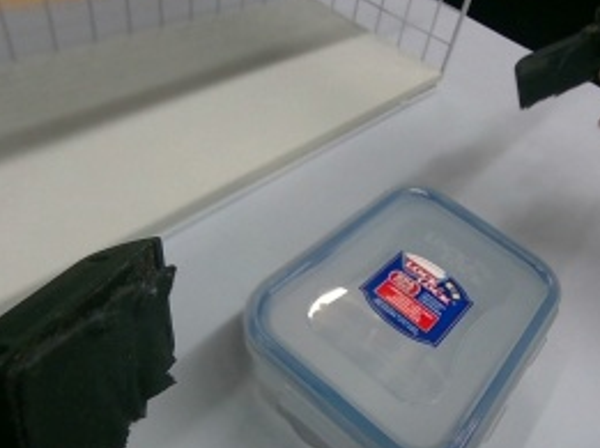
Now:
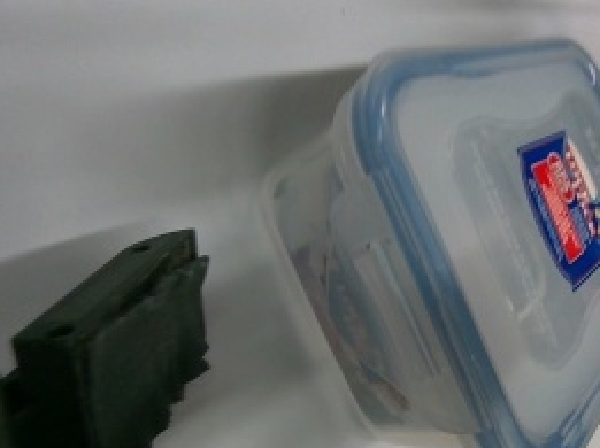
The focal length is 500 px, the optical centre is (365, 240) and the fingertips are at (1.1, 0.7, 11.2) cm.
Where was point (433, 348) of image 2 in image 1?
[326, 421]
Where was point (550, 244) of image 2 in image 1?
[403, 329]
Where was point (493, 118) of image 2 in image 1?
[337, 281]
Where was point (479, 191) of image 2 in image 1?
[335, 328]
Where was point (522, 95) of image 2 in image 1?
[359, 252]
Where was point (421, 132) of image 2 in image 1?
[288, 319]
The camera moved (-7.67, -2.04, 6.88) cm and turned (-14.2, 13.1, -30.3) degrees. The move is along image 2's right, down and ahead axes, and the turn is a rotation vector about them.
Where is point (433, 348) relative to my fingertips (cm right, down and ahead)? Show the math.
Same point in image 1: (326, 421)
Lens distortion: small
With the camera's turn undone = (326, 421) rotated by (14.2, -13.1, 30.3) degrees = (160, 228)
Disparity in x = 160 - 433 = -273 px
Pixels from centre = 160 - 365 = -205 px
Depth = (focal length * move right - pixels from centre * move ahead) / disparity = (500 * (-7.67) - (-205) * 6.88) / (-273) = (-3835 - (-1410.4)) / (-273) = -2424.6 / (-273) = 8.9 cm
Right of the camera = (x - centre x) * depth / focal length = (433 - 365) * 8.9 / 500 = 1.2 cm
Down from the camera = (y - centre y) * depth / focal length = (348 - 240) * 8.9 / 500 = 1.9 cm
From the fingertips = (right, down, depth) - fingertips = (1.2, 1.9, 8.9) - (1.1, 0.7, 11.2) = (0.1, 1.2, -2.3) cm
Between the fingers? maybe
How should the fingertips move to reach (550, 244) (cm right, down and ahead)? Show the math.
Same point in image 1: (403, 329)
Lens distortion: small
With the camera's turn undone = (403, 329) rotated by (14.2, -13.1, 30.3) degrees = (275, 187)
Disparity in x = 275 - 550 = -275 px
Pixels from centre = 275 - 365 = -90 px
Depth = (focal length * move right - pixels from centre * move ahead) / disparity = (500 * (-7.67) - (-90) * 6.88) / (-275) = (-3835 - (-619.2)) / (-275) = -3215.8 / (-275) = 11.7 cm
Right of the camera = (x - centre x) * depth / focal length = (550 - 365) * 11.7 / 500 = 4.3 cm
Down from the camera = (y - centre y) * depth / focal length = (244 - 240) * 11.7 / 500 = 0.1 cm
From the fingertips = (right, down, depth) - fingertips = (4.3, 0.1, 11.7) - (1.1, 0.7, 11.2) = (3.2, -0.6, 0.5) cm
Between the fingers? maybe
